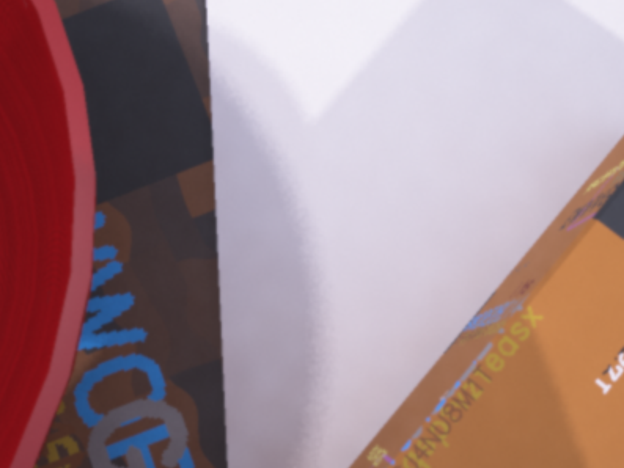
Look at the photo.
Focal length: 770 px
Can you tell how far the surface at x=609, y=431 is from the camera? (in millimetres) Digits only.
120
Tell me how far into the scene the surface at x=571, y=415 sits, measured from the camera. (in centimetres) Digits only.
12.1
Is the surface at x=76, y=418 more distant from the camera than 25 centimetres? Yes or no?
No.
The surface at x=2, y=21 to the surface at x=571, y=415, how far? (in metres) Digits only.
0.119
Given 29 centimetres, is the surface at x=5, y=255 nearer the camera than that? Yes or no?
Yes.
